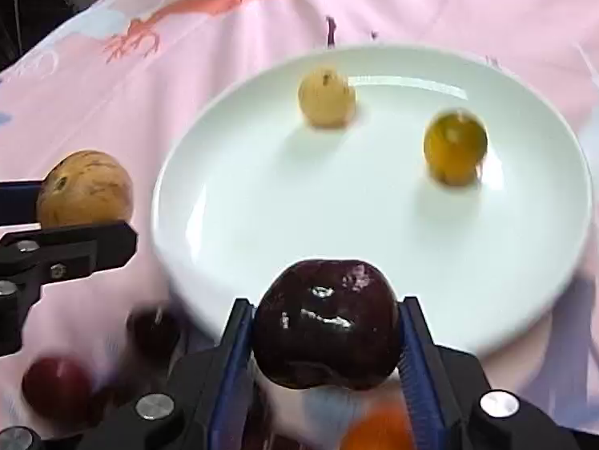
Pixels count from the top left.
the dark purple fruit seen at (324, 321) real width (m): 0.03
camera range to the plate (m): 0.29
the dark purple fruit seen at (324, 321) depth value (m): 0.10
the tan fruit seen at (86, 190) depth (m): 0.17
